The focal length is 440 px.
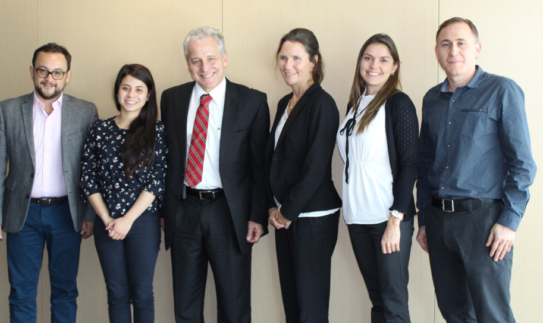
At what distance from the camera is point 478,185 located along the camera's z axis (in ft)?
6.32

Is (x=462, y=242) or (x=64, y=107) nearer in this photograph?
(x=462, y=242)

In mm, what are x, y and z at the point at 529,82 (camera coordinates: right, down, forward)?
(1466, -447, 2510)

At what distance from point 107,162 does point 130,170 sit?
0.14 meters

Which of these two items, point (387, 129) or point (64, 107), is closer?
point (387, 129)

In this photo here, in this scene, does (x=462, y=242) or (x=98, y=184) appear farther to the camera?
(x=98, y=184)

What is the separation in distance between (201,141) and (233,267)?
70cm

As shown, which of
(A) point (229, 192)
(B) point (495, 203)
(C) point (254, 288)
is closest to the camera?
(B) point (495, 203)

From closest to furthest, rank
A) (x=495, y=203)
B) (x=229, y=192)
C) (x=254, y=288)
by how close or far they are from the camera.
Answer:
(x=495, y=203) < (x=229, y=192) < (x=254, y=288)

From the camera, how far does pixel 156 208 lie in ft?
7.85

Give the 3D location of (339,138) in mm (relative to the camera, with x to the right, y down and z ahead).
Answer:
(351, -119, 2257)

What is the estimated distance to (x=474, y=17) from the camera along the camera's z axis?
2.54 metres

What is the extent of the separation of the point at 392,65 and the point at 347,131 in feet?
1.33

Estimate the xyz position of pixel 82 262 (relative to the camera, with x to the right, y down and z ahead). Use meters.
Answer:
(-1.38, 0.73, 3.19)

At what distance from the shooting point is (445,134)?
204 cm

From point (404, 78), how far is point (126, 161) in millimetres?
1686

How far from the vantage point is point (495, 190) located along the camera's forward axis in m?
1.92

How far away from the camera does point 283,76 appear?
2.36 meters

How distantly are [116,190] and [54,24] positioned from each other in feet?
5.29

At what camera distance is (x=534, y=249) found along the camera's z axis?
8.31ft

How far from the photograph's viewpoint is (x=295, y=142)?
87.8 inches

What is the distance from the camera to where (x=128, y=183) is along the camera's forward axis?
2306 mm

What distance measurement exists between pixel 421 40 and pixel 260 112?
1073mm
